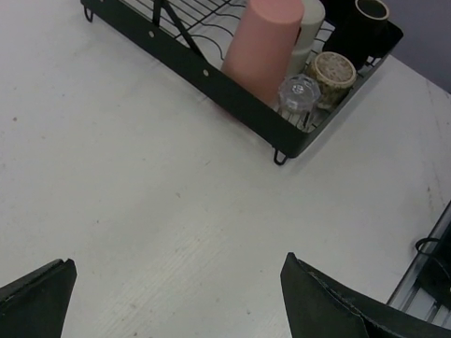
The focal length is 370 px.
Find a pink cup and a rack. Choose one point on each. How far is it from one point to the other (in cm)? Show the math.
Pink cup: pixel (258, 56), depth ≈ 40.9 cm
Rack: pixel (176, 19), depth ≈ 44.3 cm
Gap in the image plane ≈ 11.2 cm
Depth gap = 44.3 - 40.9 = 3.4 cm
Straight-line distance = sqrt(gap in the image plane^2 + depth gap^2) = sqrt(11.2^2 + 3.4^2) = 11.7 cm
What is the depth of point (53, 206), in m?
0.419
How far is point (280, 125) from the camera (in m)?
0.433
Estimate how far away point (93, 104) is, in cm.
48.7
